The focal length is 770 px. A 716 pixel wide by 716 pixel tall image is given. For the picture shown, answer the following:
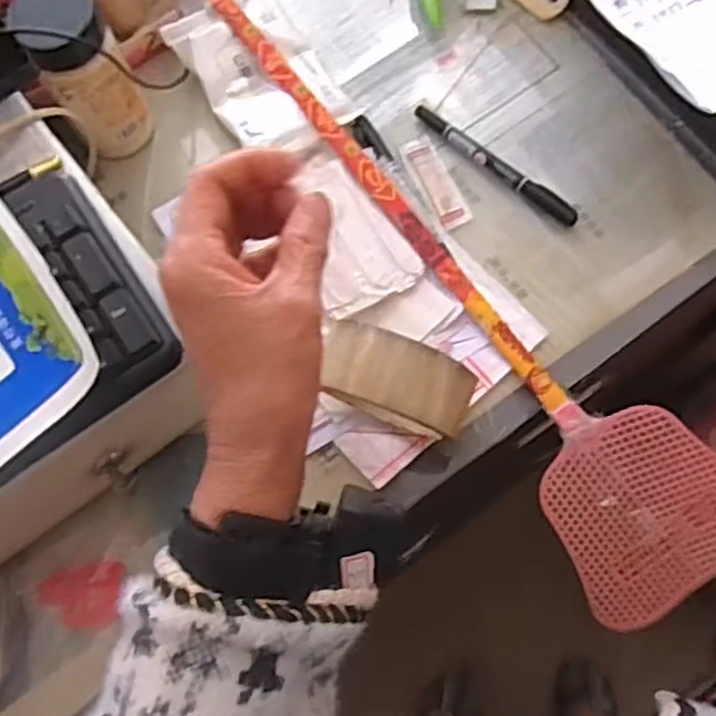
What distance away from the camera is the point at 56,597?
464 millimetres

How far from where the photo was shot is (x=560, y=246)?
20.97 inches

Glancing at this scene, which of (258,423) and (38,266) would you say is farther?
(38,266)

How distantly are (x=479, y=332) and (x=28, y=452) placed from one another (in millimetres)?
283

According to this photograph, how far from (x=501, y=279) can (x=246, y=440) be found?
0.920 feet

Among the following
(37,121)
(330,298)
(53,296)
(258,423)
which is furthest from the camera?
(330,298)

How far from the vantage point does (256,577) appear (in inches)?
11.69

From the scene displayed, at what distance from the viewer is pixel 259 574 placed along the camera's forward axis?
0.978 feet

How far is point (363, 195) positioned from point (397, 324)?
0.313ft

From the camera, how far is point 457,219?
538 mm

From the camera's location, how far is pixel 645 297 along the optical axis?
51.3 centimetres

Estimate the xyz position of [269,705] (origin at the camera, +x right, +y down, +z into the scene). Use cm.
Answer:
(-3.6, 14.1, 30.2)

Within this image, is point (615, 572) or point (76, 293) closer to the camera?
point (76, 293)

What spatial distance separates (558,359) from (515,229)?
0.324 ft

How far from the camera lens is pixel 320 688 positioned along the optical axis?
34.5 centimetres

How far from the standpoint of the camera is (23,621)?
1.536 feet

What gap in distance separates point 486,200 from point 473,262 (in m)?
0.049

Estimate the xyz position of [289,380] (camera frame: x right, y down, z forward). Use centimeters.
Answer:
(-2.6, 0.9, 29.6)

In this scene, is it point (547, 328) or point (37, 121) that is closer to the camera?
point (37, 121)

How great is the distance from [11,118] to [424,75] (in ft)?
0.948

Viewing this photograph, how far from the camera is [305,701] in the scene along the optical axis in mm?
332

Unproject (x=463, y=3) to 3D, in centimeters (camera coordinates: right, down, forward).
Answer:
(8.0, -26.4, 59.4)

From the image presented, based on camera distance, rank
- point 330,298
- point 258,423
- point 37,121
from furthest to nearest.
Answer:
point 330,298
point 37,121
point 258,423
